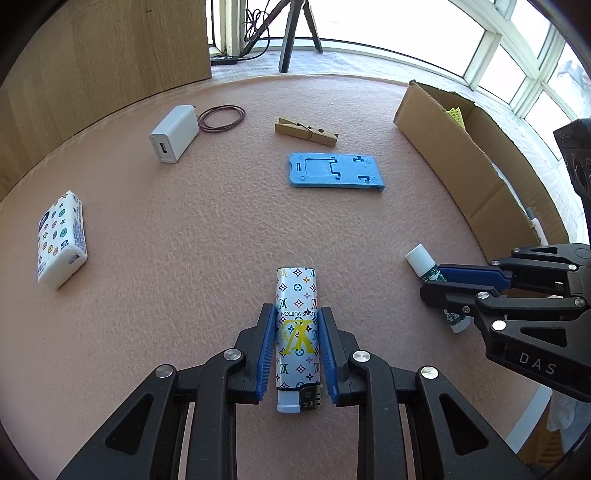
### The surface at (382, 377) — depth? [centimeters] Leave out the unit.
6.7

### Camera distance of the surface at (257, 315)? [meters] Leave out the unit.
0.128

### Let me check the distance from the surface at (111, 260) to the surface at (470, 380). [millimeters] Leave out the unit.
290

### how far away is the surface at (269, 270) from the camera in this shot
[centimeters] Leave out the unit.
14.1

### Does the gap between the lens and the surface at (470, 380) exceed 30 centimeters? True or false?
False.

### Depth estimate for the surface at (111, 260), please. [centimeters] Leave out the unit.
13.0

